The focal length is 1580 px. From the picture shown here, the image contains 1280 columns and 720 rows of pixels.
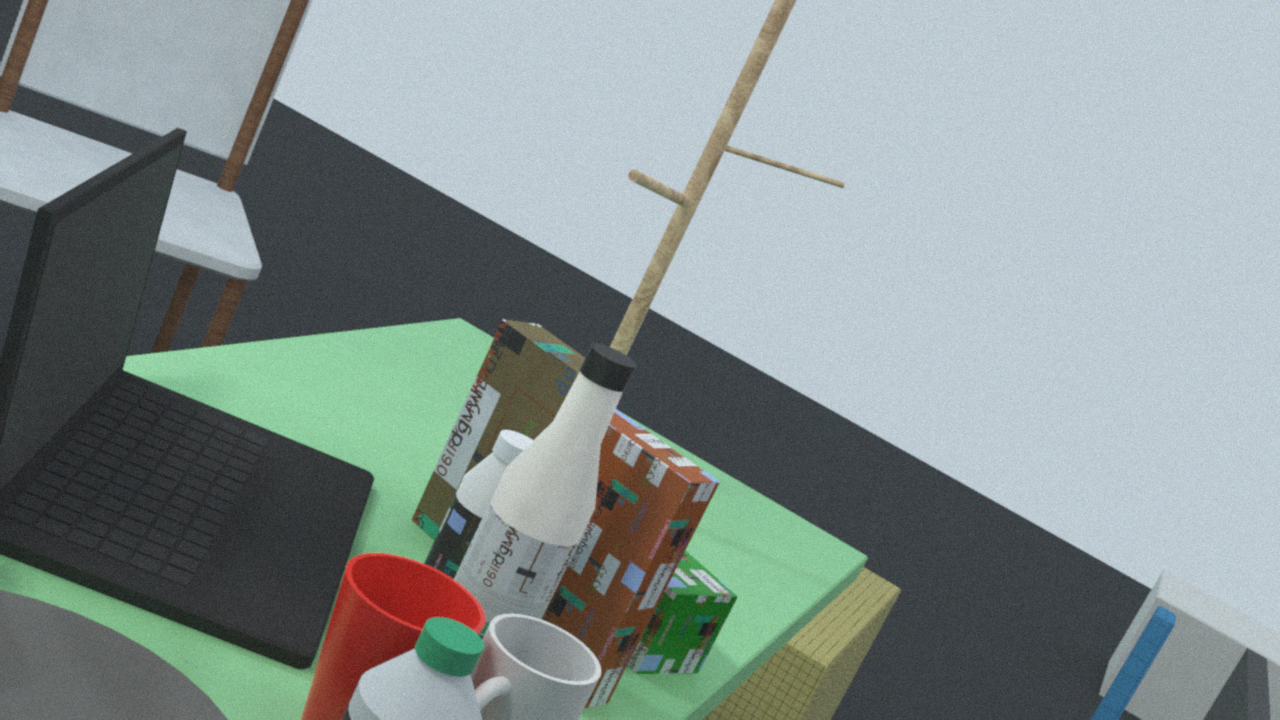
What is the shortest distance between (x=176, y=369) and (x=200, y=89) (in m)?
1.521

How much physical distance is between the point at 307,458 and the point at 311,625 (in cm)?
25.1

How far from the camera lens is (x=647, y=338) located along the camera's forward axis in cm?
519.7

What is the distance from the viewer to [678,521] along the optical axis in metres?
0.997

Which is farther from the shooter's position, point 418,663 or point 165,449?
point 165,449

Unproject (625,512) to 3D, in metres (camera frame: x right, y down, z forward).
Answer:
(-0.009, 0.098, 1.010)

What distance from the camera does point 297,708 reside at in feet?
2.887

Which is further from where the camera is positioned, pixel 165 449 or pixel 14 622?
pixel 165 449

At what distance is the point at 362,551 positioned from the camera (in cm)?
110.2

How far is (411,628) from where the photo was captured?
0.804 metres

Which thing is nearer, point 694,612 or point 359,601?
point 359,601

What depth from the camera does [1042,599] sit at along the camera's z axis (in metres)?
4.410

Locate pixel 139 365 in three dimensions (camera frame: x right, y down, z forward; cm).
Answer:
(-39.1, 0.4, 123.2)

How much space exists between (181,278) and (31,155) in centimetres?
41.2

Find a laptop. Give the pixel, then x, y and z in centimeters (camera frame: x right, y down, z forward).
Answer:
[152,451], at (-33.0, 6.2, 106.9)

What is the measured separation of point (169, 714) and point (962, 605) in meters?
3.430

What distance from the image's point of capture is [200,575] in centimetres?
94.4

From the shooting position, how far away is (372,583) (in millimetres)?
869
